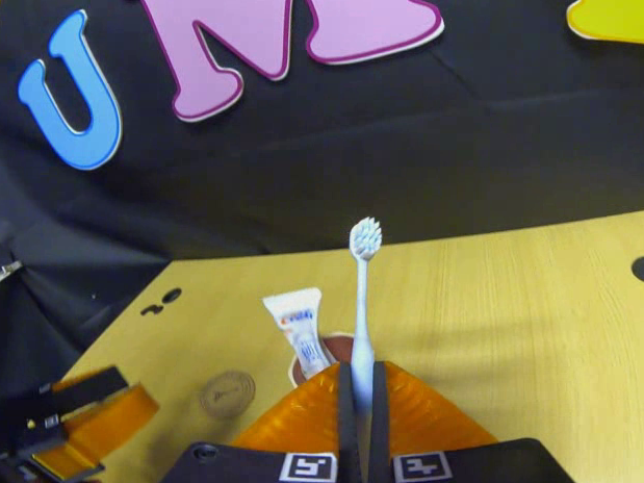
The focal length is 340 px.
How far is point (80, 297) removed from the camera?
2.663ft

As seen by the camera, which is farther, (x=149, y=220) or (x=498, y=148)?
(x=149, y=220)

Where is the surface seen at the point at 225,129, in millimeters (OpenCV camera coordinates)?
(-139, -174, 431)

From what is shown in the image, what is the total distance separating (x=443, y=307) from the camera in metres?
0.399

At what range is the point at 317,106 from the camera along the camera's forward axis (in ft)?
1.241

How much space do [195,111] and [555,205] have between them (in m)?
0.542

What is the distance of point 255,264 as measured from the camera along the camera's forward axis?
0.676m

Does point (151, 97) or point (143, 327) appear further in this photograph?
point (143, 327)

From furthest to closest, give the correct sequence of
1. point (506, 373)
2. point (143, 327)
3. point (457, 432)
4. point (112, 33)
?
point (143, 327), point (112, 33), point (506, 373), point (457, 432)

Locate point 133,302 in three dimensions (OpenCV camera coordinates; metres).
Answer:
(-0.470, 0.178, 0.724)

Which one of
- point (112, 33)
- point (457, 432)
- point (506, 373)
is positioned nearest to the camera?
point (457, 432)

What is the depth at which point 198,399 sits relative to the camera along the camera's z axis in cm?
40.2

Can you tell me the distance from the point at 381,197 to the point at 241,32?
12.57 inches

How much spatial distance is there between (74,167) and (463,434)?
2.546 feet

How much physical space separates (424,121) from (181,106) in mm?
332

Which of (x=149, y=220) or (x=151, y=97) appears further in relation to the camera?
(x=149, y=220)

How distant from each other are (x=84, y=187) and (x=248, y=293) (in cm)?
47.1

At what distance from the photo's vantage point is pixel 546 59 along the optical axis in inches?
9.98

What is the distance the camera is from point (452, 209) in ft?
1.510

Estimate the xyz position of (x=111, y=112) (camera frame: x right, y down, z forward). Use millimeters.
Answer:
(-352, -225, 428)

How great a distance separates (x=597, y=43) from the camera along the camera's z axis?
20.8 cm

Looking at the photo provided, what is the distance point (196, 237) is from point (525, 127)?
2.091ft

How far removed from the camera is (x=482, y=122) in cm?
34.1
